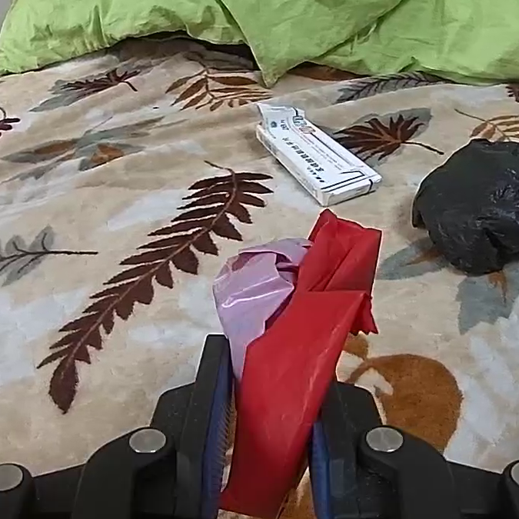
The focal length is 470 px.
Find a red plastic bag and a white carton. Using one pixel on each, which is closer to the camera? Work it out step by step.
Red plastic bag: at (307, 345), depth ≈ 9.3 cm
White carton: at (317, 164), depth ≈ 35.7 cm
Depths: 9.3 < 35.7
Closer to the camera: red plastic bag
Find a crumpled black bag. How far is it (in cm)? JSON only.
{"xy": [490, 205], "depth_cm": 26.4}
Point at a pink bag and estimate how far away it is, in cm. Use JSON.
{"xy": [255, 286], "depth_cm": 10.8}
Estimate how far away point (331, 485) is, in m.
0.069
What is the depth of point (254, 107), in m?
0.478
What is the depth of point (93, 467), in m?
0.066
